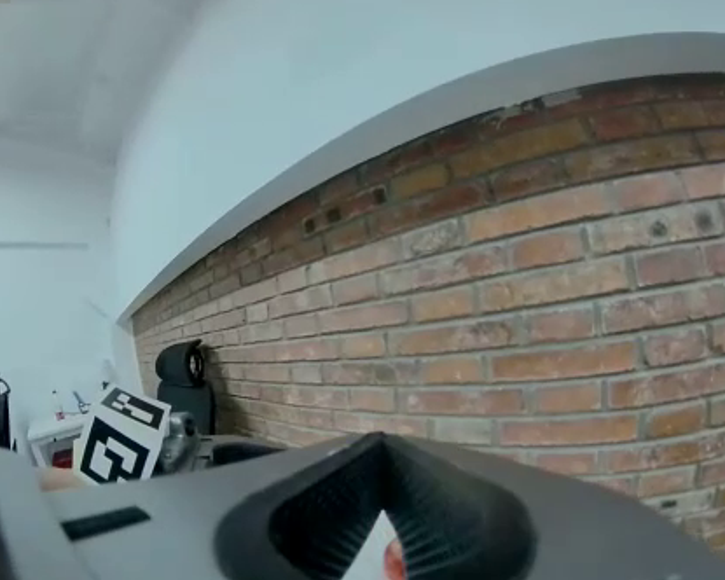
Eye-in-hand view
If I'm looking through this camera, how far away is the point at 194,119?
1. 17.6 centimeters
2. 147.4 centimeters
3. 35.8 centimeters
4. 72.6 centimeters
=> 4. 72.6 centimeters
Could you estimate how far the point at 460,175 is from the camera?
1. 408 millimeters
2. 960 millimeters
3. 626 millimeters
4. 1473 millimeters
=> 1. 408 millimeters
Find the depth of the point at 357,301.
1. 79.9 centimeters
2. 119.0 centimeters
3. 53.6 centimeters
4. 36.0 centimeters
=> 3. 53.6 centimeters
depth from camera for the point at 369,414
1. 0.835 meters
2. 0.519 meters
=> 2. 0.519 meters
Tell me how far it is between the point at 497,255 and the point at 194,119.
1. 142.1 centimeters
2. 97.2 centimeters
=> 2. 97.2 centimeters
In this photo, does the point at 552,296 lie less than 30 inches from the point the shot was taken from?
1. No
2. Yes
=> 2. Yes
